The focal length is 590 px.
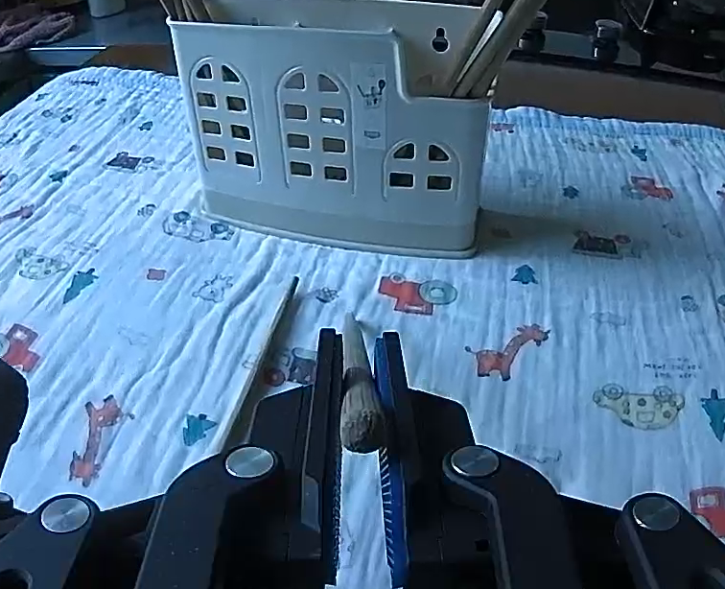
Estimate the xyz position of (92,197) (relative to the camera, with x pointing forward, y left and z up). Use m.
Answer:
(0.422, 0.210, 0.071)

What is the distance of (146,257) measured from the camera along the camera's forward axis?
36.6cm

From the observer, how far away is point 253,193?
374 mm

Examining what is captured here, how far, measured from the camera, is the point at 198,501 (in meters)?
0.07

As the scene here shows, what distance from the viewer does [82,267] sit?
35.5cm

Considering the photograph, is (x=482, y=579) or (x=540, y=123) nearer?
(x=482, y=579)

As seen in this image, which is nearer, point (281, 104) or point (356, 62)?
point (356, 62)

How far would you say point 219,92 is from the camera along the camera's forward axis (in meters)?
0.33

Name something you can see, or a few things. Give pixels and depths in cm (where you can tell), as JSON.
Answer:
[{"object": "tablecloth", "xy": [640, 365], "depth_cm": 29.5}, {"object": "chopstick", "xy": [354, 393]}, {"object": "white utensil caddy", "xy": [339, 147], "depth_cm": 33.2}]

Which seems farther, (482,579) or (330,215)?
(330,215)

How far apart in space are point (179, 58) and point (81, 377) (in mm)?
196

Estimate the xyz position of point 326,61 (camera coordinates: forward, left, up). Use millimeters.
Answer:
(295, 19, 122)

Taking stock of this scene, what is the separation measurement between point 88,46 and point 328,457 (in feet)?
2.75

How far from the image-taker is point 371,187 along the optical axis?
0.35 meters

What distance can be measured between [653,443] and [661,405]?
0.97 inches

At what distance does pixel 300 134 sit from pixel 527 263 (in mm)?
161

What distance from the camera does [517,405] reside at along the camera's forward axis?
0.28 metres

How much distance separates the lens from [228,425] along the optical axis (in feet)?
0.90
